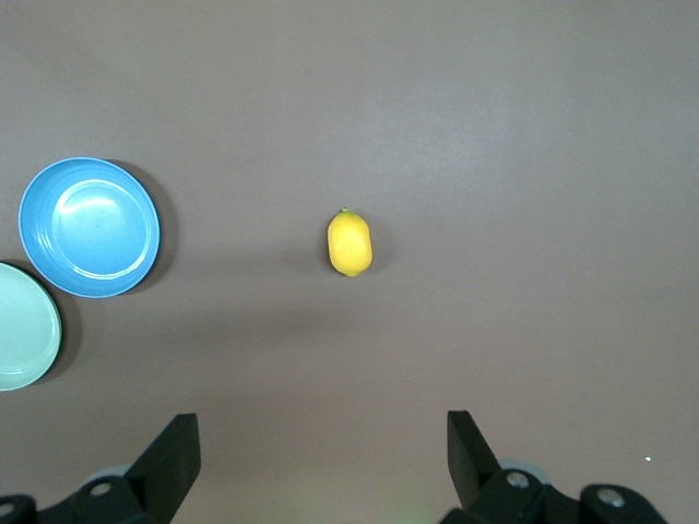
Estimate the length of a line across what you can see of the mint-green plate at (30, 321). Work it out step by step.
Physical span ≈ 16.5 cm
Edge pixels: (30, 277), (30, 383)
Span in pixels = 383 - 277 = 106 px
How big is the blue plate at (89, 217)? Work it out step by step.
Physical span ≈ 19.6 cm
Edge pixels: (89, 158), (89, 296)
Span in pixels = 296 - 158 = 138 px
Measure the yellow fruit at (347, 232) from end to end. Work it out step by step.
Physical span ≈ 9.2 cm
Edge pixels: (344, 208), (354, 275)
Span in pixels = √((354 - 344)² + (275 - 208)²) = 68 px
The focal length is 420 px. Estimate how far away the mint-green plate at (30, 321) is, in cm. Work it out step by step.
Distance = focal length × physical span / span in pixels = 420 × 16.5 / 106 = 65.4 cm
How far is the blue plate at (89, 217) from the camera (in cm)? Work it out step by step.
Distance = focal length × physical span / span in pixels = 420 × 19.6 / 138 = 59.7 cm
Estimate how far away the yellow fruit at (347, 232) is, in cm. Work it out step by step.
Distance = focal length × physical span / span in pixels = 420 × 9.2 / 68 = 56.8 cm
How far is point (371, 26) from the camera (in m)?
0.561
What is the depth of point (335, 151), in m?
0.590
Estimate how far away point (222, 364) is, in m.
0.647
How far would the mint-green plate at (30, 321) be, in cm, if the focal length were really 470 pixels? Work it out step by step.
Distance = focal length × physical span / span in pixels = 470 × 16.5 / 106 = 73.2 cm
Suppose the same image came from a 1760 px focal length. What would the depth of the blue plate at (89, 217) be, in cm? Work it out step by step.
Distance = focal length × physical span / span in pixels = 1760 × 19.6 / 138 = 250.0 cm
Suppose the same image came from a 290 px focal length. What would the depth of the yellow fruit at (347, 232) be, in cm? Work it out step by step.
Distance = focal length × physical span / span in pixels = 290 × 9.2 / 68 = 39.2 cm
